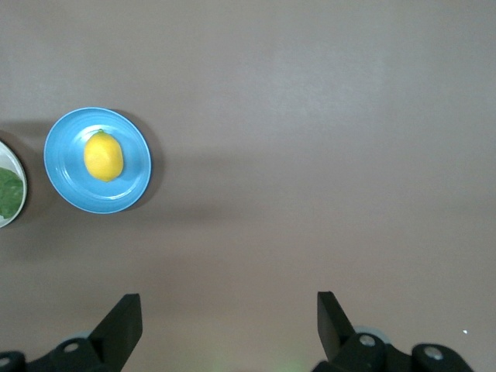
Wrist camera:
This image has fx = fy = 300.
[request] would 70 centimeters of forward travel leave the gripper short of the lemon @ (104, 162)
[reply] No.
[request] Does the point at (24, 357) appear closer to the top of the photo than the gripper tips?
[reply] No.
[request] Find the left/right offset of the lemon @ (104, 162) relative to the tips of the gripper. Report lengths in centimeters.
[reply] left by 24
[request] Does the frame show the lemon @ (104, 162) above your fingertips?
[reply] Yes.
